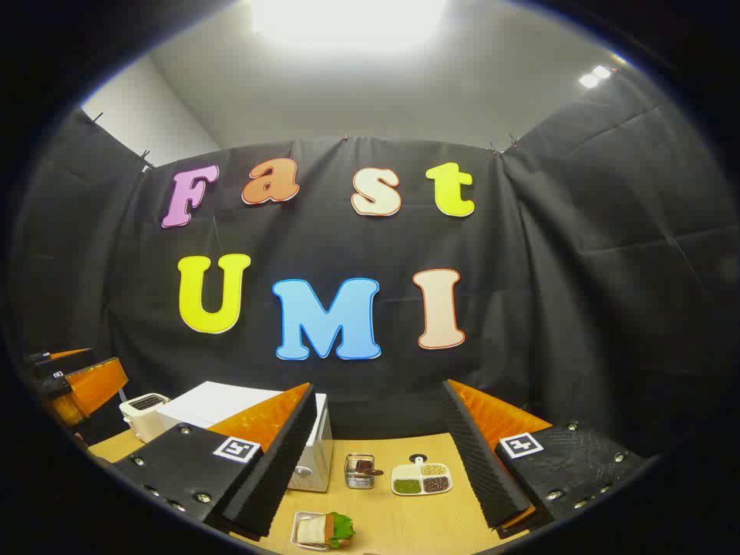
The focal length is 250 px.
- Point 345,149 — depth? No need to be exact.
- 0.87 m
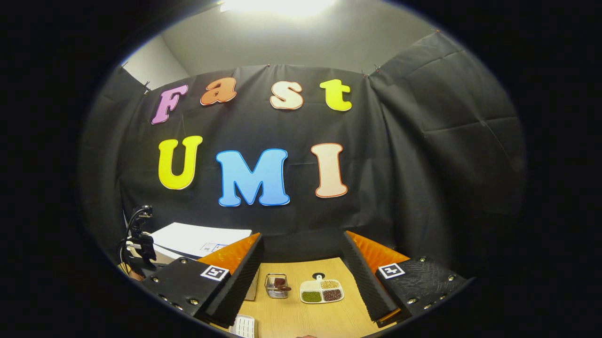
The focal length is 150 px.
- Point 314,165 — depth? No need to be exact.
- 0.73 m
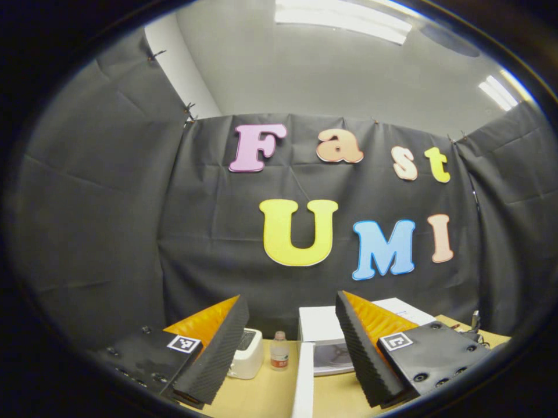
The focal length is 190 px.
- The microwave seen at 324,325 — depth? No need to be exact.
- 0.45 m
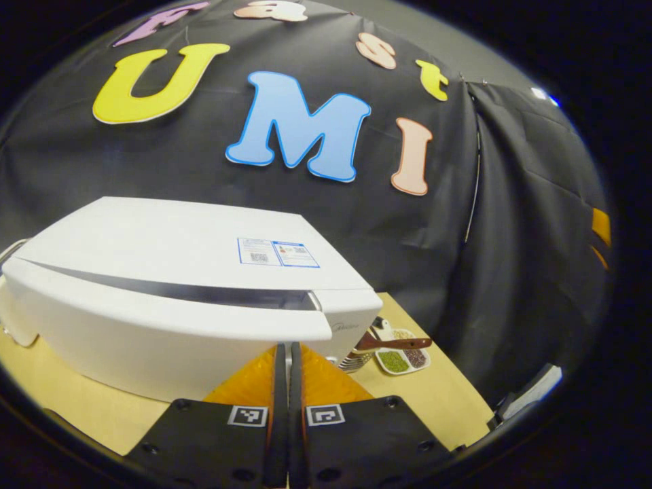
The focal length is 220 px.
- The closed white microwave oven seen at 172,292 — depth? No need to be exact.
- 0.14 m
